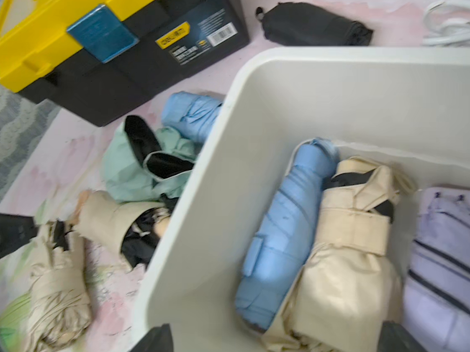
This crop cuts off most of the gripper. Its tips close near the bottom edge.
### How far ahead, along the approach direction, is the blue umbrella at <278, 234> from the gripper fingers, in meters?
0.132

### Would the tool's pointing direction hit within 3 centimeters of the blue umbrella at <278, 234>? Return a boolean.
false

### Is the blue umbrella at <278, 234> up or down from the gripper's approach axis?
down

